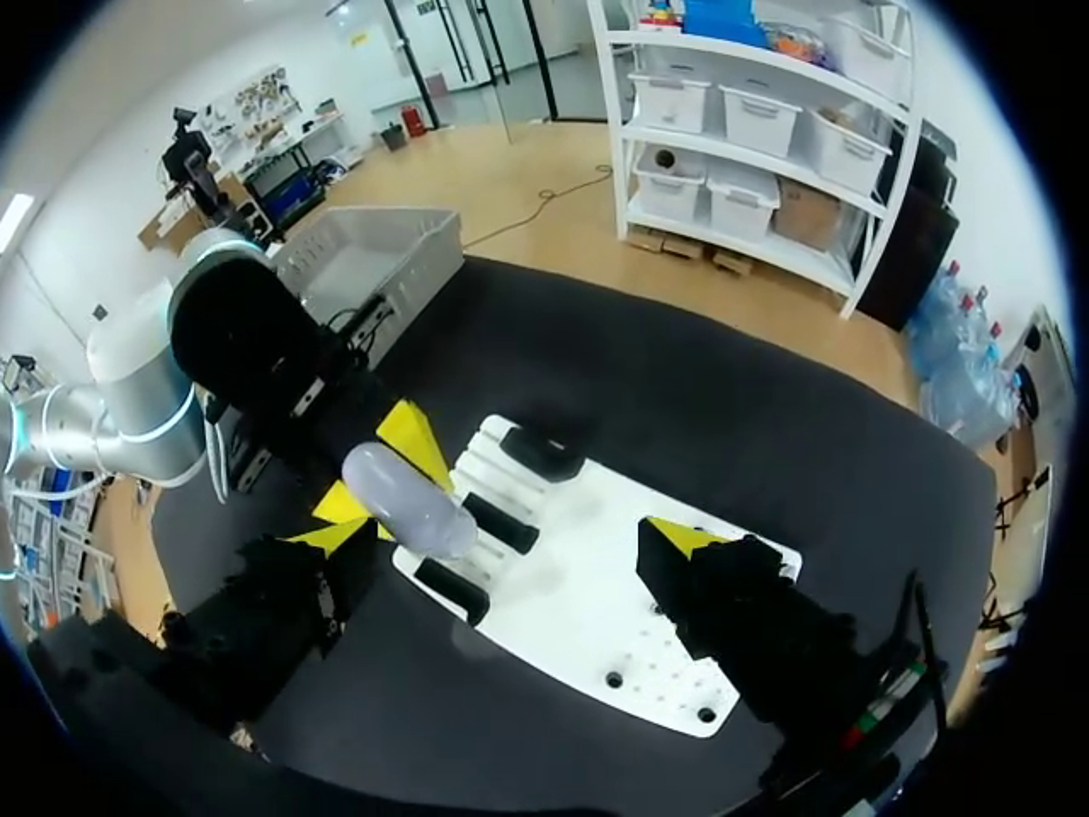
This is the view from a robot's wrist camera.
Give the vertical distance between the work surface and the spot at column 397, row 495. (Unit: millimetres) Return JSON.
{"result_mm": 170}
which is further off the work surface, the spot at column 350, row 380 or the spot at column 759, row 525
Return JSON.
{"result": "spot at column 350, row 380"}
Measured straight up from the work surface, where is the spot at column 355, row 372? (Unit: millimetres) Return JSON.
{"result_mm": 153}
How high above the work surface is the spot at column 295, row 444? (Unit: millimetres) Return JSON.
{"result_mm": 149}
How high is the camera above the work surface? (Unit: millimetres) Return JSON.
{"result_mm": 274}
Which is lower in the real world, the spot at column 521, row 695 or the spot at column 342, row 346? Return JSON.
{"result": "spot at column 521, row 695"}
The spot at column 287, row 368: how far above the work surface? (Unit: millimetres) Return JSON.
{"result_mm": 170}
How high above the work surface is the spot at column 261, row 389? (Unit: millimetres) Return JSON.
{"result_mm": 173}
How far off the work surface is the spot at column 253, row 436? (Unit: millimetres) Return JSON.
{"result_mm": 165}
